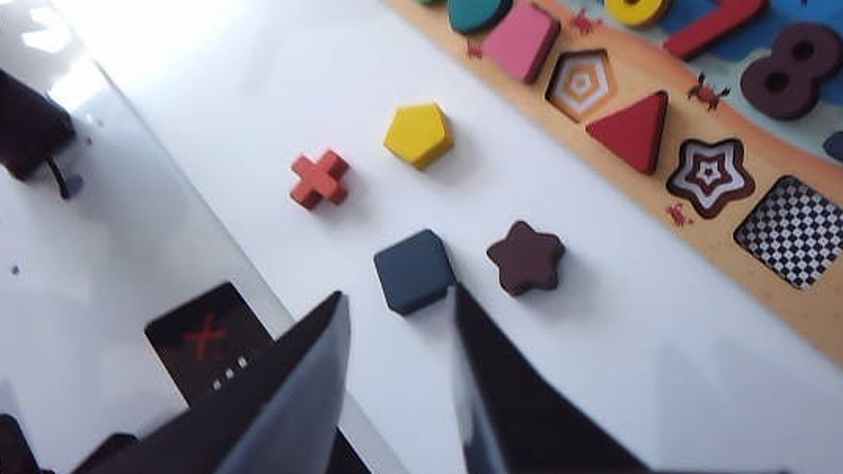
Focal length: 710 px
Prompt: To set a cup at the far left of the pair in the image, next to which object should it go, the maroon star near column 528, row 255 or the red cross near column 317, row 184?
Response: The red cross

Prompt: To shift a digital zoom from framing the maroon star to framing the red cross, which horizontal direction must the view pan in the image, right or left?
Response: Left

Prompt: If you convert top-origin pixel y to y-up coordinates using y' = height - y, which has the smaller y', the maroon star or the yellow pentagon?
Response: The maroon star

